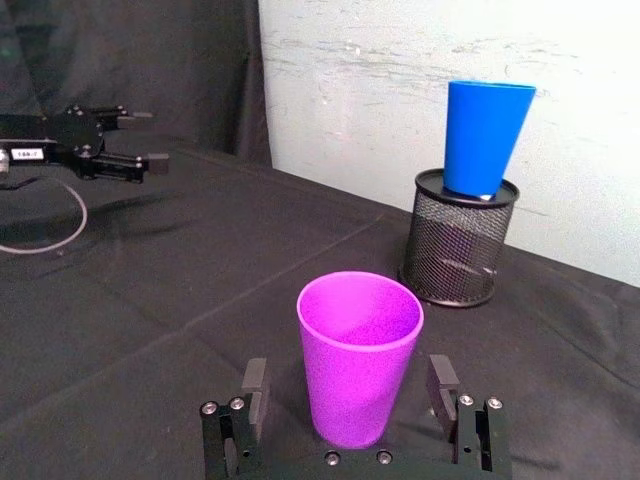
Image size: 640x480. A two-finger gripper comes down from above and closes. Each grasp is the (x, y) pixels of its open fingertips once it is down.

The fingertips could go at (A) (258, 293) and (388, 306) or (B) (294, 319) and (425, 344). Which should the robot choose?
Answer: B

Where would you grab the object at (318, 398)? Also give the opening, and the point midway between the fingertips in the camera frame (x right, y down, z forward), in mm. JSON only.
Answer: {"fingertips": [[277, 337], [435, 359]], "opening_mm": 84, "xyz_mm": [19, 58, 210]}

